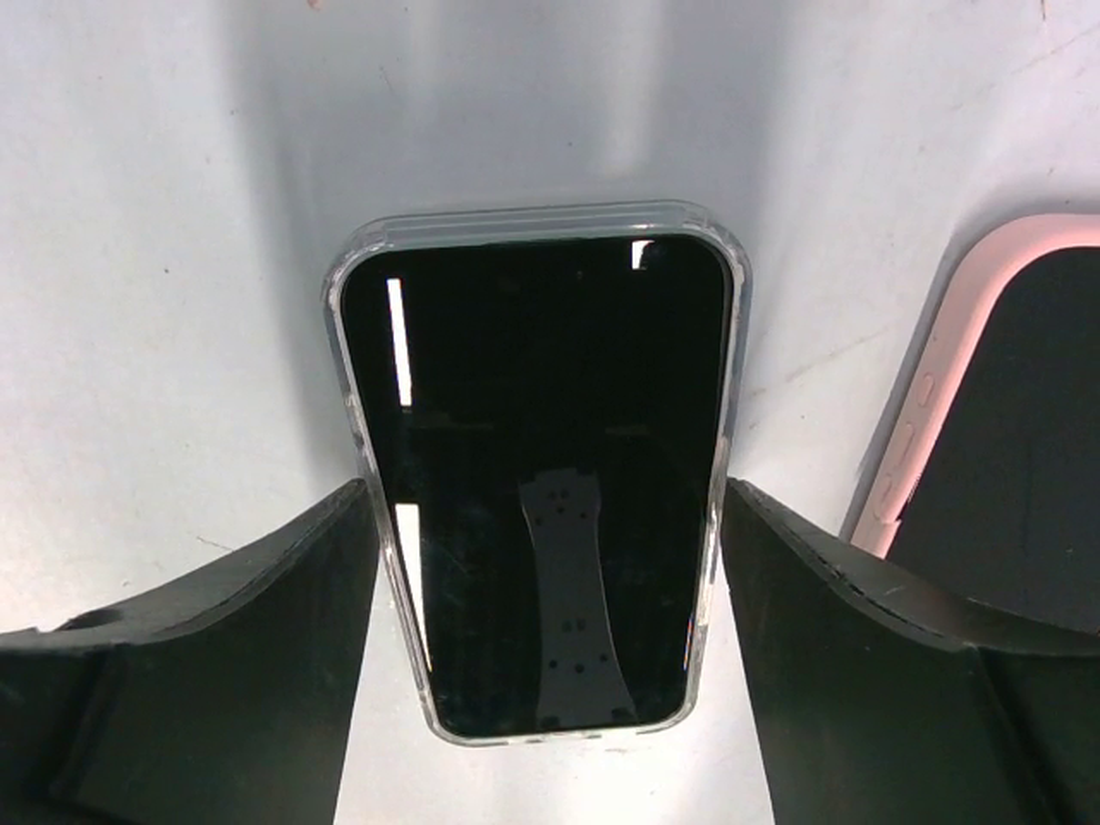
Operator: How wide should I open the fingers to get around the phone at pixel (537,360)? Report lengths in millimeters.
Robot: I'd estimate 77 millimeters.
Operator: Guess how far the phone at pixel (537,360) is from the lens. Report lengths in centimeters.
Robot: 13.0 centimeters, roughly.
